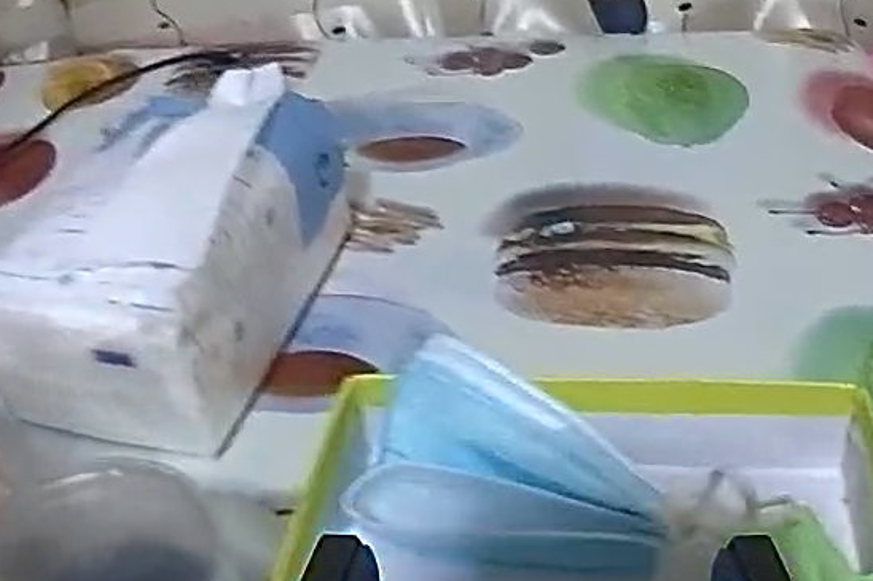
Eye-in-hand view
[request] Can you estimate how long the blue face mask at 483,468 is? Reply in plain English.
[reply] Taking its longest dimension, the blue face mask at 483,468 measures about 0.081 m.
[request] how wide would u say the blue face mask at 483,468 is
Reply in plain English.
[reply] The estimated width of the blue face mask at 483,468 is 0.045 m.
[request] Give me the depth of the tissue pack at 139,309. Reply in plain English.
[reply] The tissue pack at 139,309 sits 0.265 m from the camera.
